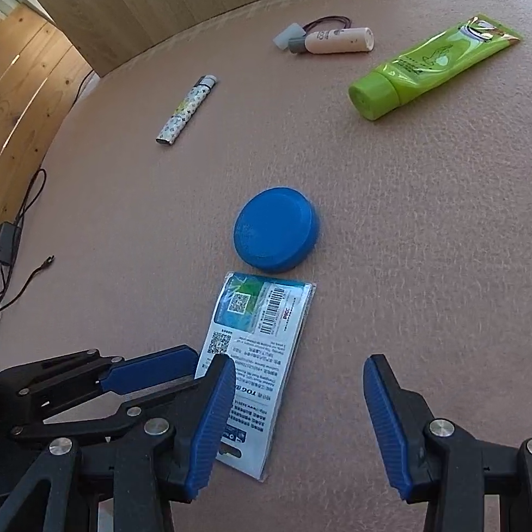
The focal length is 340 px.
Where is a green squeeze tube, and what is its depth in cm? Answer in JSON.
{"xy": [430, 63], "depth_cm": 17.5}
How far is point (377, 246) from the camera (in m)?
0.171
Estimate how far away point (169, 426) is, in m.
0.076
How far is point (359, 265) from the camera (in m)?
0.172
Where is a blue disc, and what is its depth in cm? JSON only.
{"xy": [276, 228], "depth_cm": 18.3}
